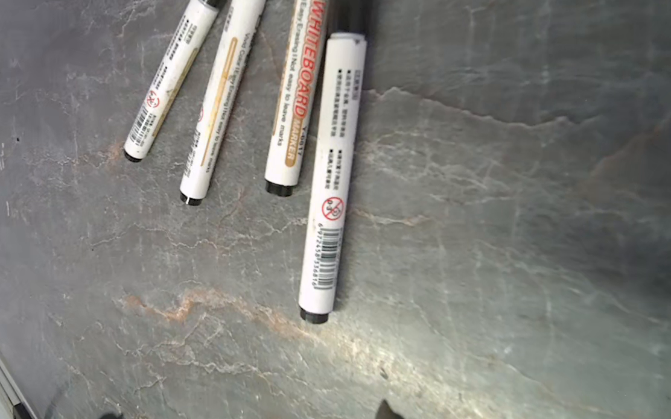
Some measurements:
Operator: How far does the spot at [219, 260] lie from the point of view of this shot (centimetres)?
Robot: 21 cm.
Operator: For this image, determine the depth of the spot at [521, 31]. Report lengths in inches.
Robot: 5 in.
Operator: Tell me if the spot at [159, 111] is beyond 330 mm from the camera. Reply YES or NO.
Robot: NO.
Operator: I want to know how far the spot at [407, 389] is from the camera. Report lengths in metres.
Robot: 0.16 m.
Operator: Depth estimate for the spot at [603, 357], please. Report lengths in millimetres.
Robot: 130 mm.
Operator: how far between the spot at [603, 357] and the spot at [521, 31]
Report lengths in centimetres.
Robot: 9 cm.
